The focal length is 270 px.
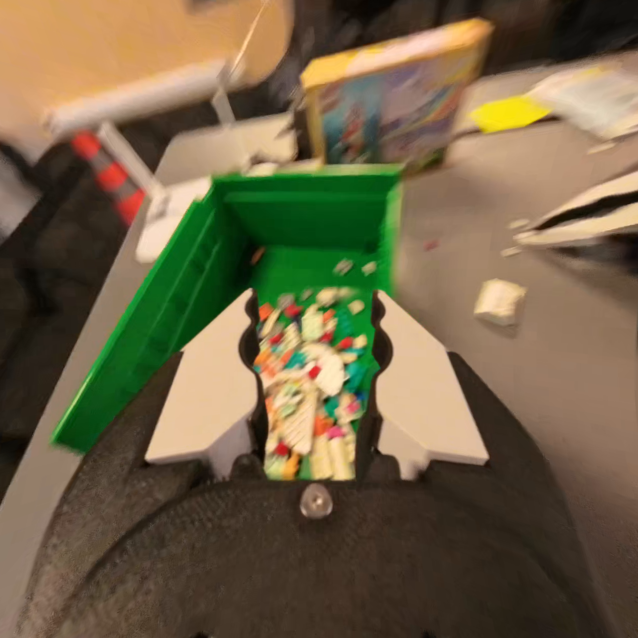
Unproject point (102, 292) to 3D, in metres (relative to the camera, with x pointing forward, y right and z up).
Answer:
(0.380, -0.307, 0.037)

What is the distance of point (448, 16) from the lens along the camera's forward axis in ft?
8.790

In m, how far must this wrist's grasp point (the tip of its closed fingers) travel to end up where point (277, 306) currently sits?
0.178

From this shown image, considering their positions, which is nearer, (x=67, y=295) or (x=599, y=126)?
(x=599, y=126)

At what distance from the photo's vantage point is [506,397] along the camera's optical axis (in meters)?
0.243

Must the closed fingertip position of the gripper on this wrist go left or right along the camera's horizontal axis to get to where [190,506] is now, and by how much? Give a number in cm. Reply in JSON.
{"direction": "left", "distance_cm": 2.4}

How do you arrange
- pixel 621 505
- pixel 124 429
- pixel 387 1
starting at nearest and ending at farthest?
pixel 124 429 < pixel 621 505 < pixel 387 1

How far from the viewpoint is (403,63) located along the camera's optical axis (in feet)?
0.952

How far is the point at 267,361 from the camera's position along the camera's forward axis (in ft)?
0.912

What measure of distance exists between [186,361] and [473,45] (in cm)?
42.2

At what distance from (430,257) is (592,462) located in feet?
0.780

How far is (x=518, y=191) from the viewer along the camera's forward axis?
363 millimetres

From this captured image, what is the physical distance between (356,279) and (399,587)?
303 millimetres

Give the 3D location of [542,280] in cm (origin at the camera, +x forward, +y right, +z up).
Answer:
(29.4, 24.5, 4.2)

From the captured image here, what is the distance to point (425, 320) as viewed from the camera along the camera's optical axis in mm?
291

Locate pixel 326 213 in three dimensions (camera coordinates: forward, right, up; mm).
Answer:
(312, 9, 123)

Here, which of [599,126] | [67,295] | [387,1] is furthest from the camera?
[387,1]

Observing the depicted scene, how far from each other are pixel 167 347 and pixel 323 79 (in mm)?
328

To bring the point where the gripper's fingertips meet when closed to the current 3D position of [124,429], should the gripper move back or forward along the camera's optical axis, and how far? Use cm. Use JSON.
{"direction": "back", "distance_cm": 8.6}

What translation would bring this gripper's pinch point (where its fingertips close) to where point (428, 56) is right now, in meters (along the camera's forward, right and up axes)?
(0.138, 0.118, 0.269)

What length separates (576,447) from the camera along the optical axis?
21.7cm

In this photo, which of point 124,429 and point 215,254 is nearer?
point 124,429

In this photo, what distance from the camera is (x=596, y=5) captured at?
52.21 inches

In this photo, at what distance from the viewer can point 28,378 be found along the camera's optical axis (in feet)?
4.060

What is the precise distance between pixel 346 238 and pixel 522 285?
0.205 m

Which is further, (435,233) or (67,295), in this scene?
(67,295)

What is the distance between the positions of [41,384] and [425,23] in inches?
160.58
